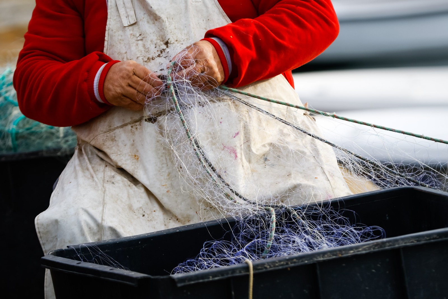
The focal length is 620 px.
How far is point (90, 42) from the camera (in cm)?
127.4
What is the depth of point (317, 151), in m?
1.198
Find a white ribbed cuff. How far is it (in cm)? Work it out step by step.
Pixel: (97, 83)
Edge pixels: (97, 100), (101, 65)
Apparent size = sqrt((101 - 97)^2 + (100 - 65)^2) = 35 px
Real size ≈ 6.5 cm
Depth = focal length * real size / apparent size = 620 * 6.5 / 35 = 115.1 cm
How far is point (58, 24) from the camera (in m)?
1.281
